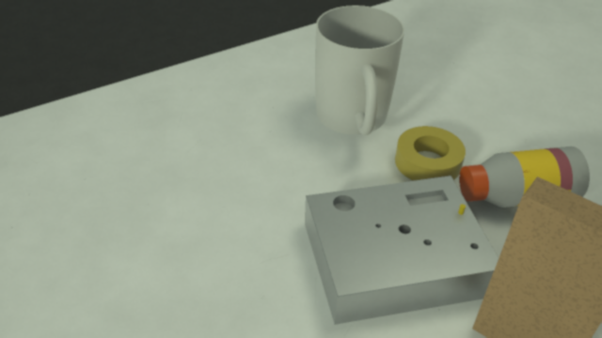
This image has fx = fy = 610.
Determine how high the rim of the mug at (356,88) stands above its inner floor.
Approximately 0.09 m
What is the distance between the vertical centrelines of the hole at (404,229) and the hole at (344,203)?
Approximately 0.05 m
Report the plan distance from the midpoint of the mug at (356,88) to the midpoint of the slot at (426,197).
Approximately 0.16 m
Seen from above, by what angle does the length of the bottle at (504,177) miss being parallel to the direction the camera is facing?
Approximately 79°
